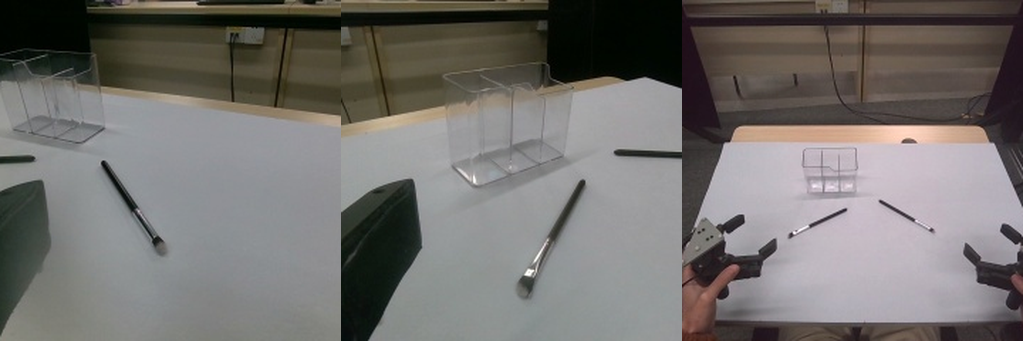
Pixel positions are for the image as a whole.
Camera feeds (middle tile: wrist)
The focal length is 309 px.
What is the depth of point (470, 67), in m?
1.645
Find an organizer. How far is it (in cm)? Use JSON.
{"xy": [508, 121], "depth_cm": 29.6}
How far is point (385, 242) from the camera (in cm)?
7.3
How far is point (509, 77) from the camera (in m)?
0.341
